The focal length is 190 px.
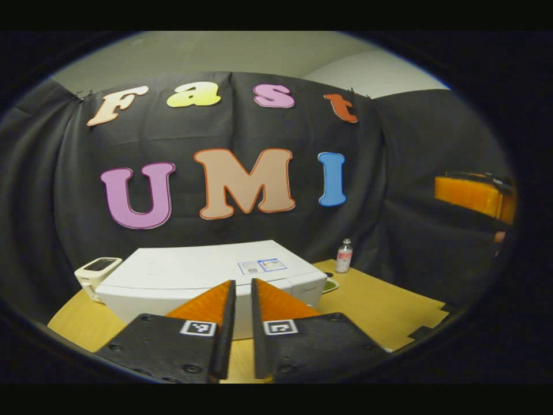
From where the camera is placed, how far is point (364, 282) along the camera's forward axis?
63.2 cm

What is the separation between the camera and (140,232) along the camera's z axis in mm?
517

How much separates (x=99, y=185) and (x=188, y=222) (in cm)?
39.3

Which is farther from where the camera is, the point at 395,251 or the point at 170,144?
the point at 395,251

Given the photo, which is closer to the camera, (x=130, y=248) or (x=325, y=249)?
(x=130, y=248)

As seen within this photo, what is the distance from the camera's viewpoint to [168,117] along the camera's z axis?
51.8 cm

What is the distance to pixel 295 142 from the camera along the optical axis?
28.22 inches

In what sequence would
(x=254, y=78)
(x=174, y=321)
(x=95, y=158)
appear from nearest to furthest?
1. (x=174, y=321)
2. (x=95, y=158)
3. (x=254, y=78)

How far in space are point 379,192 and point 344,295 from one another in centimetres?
61.4

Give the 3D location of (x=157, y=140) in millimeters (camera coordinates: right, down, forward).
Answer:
(-408, -279, 513)

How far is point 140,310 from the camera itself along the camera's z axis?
7.70 inches

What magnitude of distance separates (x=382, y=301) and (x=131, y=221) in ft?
3.07

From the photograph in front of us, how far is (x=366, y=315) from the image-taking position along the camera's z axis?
0.41 meters

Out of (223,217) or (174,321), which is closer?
(174,321)

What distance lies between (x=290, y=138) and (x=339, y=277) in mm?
678

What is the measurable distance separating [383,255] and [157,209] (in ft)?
3.57

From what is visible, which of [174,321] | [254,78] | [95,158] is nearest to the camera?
[174,321]

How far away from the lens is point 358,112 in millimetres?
794

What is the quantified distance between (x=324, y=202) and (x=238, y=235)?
397mm

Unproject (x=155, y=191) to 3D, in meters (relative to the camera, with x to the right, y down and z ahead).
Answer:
(-0.409, -0.066, 0.525)

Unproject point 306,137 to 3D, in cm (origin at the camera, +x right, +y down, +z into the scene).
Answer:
(14.2, -34.0, 73.8)

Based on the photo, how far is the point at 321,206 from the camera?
0.83 meters

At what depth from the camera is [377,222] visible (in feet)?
2.95
